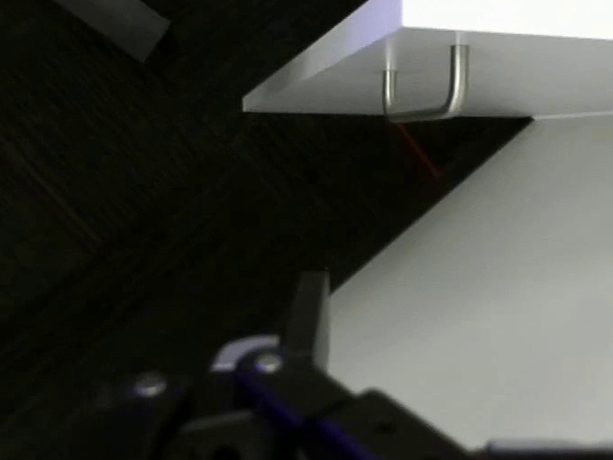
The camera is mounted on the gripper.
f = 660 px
Relative to the camera, the spot at pixel (x=86, y=178) sits at a depth of 112.8 centimetres.
Comparing the spot at pixel (x=562, y=9) with the spot at pixel (x=489, y=159), the nearer to the camera is the spot at pixel (x=562, y=9).
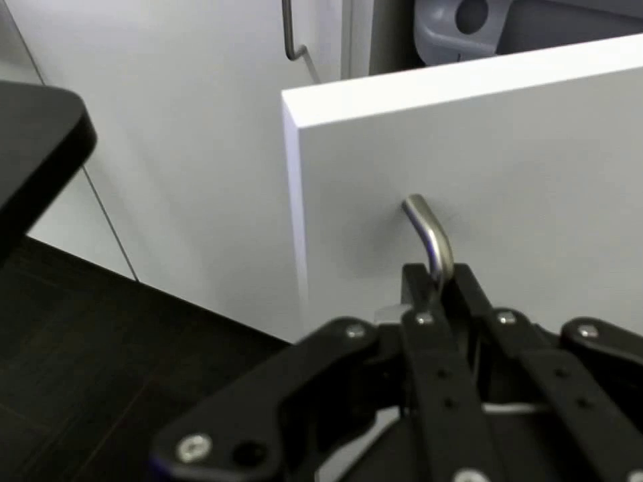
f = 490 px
Relative to the camera, the white panel at (x=516, y=187) sits at a depth of 15.7 centimetres.
Comparing the curved metal handle at (x=427, y=228) with the spot at pixel (x=39, y=148), the nearer to the camera is the curved metal handle at (x=427, y=228).
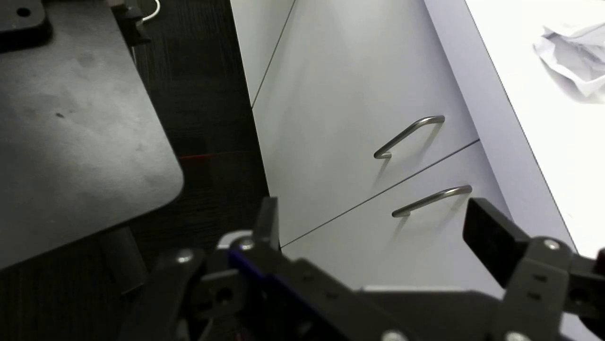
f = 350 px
Relative to the camera, the dark table at (x=85, y=141) sits at a depth of 24.3 centimetres.
Comparing the spot at pixel (x=333, y=289) with the spot at pixel (x=177, y=22), the nearer to the camera is the spot at pixel (x=333, y=289).
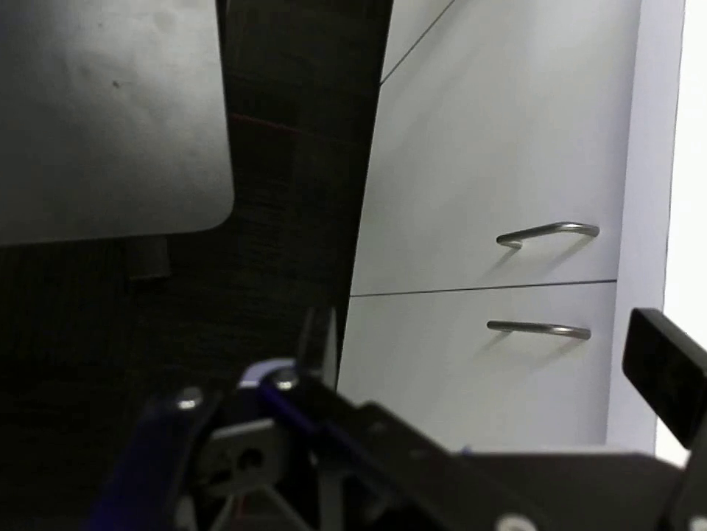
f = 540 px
Relative to the camera, the paired cabinet doors at (x=461, y=185) sits at a depth of 67.4 centimetres.
Comparing the spot at pixel (x=470, y=393) with the spot at pixel (x=198, y=106), the nearer to the camera is the spot at pixel (x=198, y=106).
